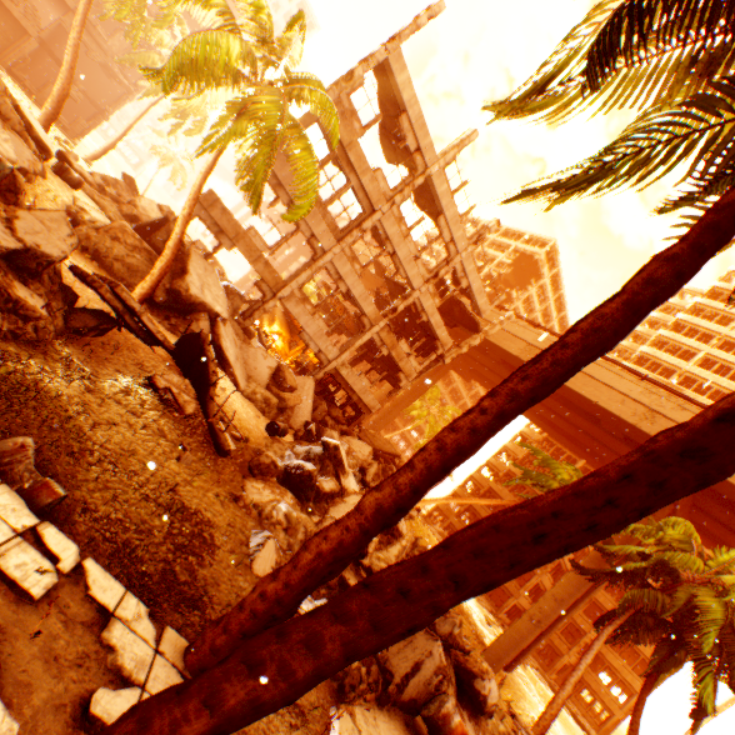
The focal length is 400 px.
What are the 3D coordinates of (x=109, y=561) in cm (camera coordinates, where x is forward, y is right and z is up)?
(458, -304, -228)

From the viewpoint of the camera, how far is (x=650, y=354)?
4680 cm

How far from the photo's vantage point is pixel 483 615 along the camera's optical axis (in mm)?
32408

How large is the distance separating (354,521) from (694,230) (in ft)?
12.9

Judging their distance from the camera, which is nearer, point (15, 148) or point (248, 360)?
point (15, 148)

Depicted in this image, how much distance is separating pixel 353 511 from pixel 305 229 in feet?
51.6

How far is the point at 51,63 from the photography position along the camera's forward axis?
33.9m

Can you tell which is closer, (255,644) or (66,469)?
(255,644)

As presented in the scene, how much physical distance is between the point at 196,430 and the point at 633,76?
10.0 meters

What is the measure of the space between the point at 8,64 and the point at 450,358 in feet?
114

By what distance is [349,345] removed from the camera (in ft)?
71.0

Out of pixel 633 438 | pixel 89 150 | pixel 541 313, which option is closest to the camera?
pixel 633 438

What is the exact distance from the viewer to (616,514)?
140 cm

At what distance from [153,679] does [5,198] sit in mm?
10482

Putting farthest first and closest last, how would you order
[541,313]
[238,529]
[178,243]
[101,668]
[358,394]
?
[541,313] > [358,394] > [178,243] > [238,529] > [101,668]

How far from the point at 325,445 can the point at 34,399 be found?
27.4ft

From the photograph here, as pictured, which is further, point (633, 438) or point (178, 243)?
point (633, 438)

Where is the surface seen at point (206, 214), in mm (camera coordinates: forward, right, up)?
(15409, -6191, 5880)

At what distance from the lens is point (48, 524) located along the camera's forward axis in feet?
13.1

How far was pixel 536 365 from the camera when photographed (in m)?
3.60

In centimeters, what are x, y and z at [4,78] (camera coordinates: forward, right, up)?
(2044, -1856, 1477)

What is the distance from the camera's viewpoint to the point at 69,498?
4.96 m

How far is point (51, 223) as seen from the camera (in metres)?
7.91
